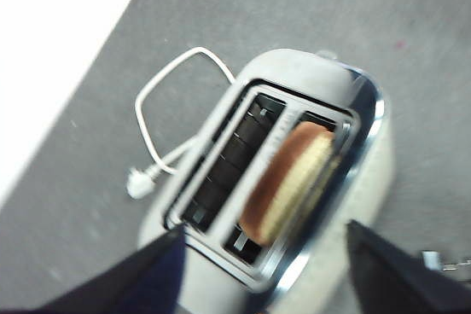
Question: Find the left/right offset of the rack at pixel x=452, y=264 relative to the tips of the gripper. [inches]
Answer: right 8.0 in

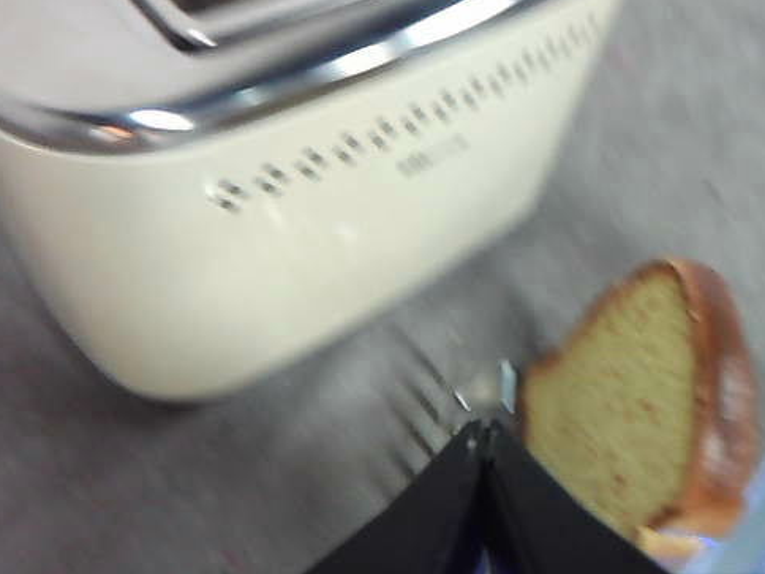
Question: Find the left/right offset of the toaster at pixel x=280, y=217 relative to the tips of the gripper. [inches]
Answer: left 2.6 in

